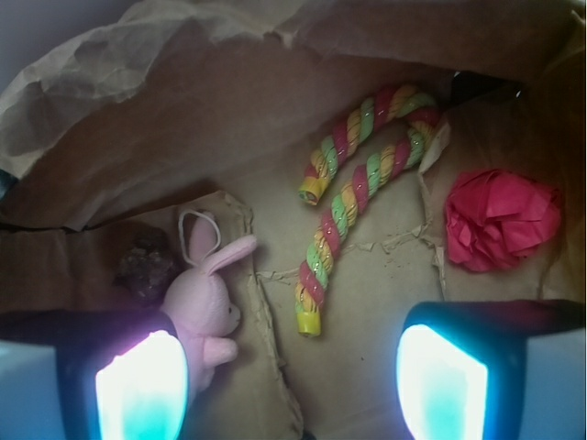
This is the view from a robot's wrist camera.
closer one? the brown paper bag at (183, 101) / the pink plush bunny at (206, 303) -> The brown paper bag
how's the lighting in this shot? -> it's fairly dim overall, with bright glowing spots on the gripper fingers.
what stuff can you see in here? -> plush bunny, twisted candy cane, crumpled paper ball, dark lump, brown paper, gripper fingers
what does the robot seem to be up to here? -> it looks like the gripper is reaching in to pick something up.
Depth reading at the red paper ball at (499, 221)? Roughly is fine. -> ~139mm
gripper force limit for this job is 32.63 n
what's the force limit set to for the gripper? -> the gripper force limit is 32.63 n.
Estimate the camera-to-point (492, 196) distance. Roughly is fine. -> ~136mm
